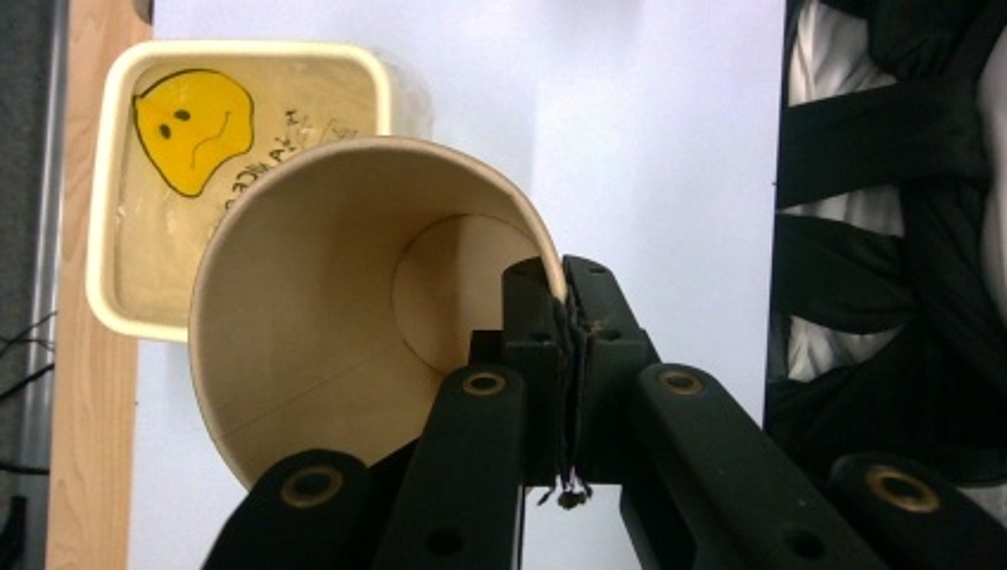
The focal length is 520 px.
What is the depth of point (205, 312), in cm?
9.8
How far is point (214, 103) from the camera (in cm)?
31.0
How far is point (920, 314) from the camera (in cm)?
34.1
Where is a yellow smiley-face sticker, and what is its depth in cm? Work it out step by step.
Location: (193, 108)
Opposite edges: (151, 157), (246, 90)
Apparent span = sqrt((246 - 151)^2 + (157 - 90)^2) = 116 px
Physical span: about 6.8 cm
Distance = focal length * physical span / apparent span = 520 * 6.8 / 116 = 30.5 cm
